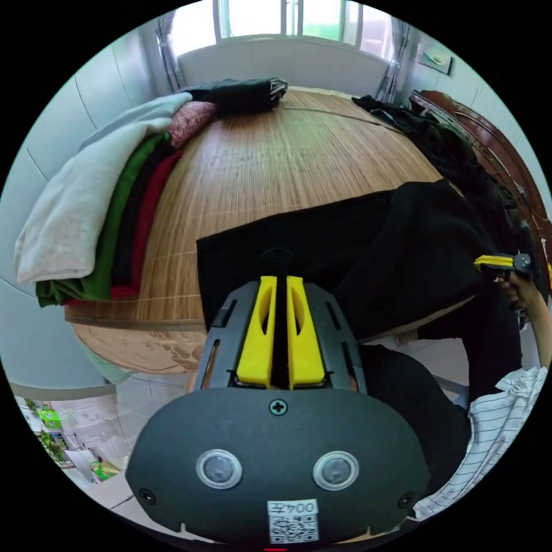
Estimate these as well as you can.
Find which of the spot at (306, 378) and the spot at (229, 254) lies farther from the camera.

I'd go with the spot at (229, 254).

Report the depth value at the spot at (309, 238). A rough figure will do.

259 mm.

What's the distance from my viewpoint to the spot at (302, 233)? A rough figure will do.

Looks like 261 mm.

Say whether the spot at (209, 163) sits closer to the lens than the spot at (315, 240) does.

Nope

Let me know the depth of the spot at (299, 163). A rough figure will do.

About 351 mm.

